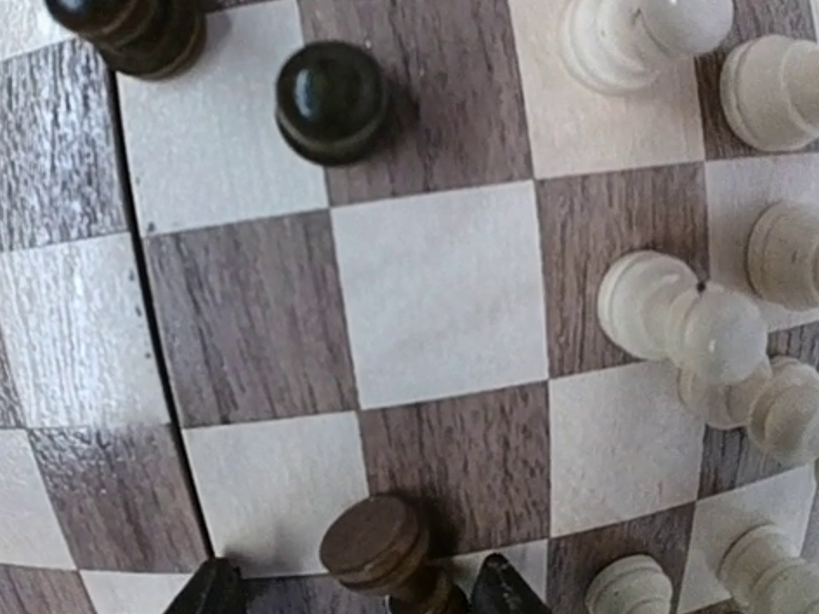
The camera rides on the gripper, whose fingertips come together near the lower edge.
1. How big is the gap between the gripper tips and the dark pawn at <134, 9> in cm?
~9.3 cm
